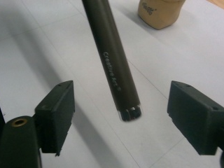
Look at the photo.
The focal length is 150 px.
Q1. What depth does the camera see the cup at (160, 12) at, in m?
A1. The cup at (160, 12) sits about 0.280 m away.

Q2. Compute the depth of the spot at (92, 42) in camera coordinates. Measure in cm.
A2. That's 28.1 cm.

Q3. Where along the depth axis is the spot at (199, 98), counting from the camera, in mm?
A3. 78 mm, roughly.

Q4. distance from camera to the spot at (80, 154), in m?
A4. That's 0.176 m.

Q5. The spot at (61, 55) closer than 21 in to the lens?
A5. yes

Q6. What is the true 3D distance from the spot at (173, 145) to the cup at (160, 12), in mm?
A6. Best guess: 228 mm.

